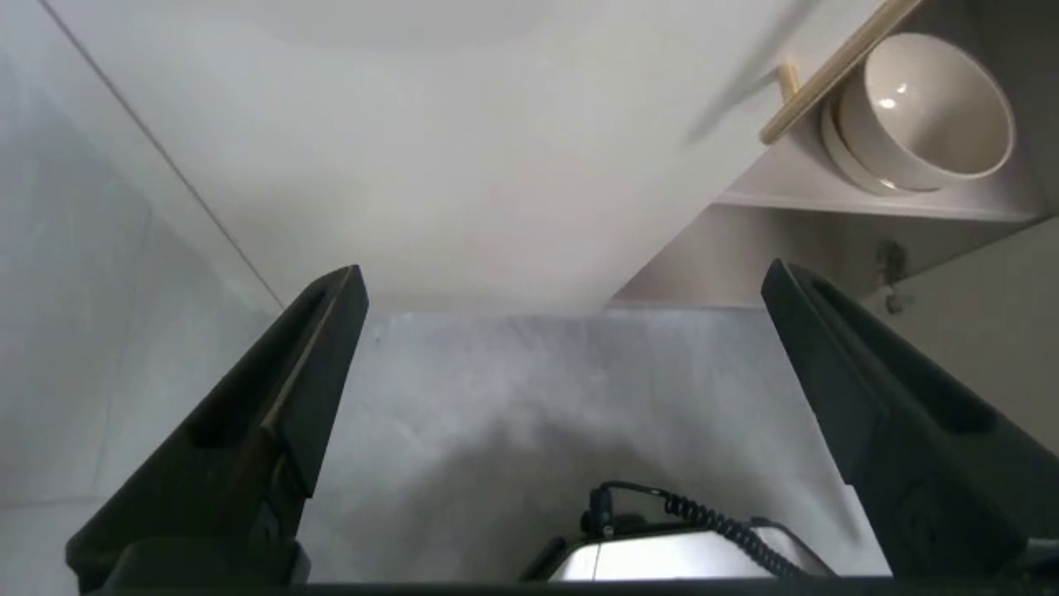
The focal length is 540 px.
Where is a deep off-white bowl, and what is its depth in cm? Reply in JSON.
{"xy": [924, 110], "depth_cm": 54.3}
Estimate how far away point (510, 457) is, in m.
0.780
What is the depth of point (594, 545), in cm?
53.8
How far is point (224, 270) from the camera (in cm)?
51.1
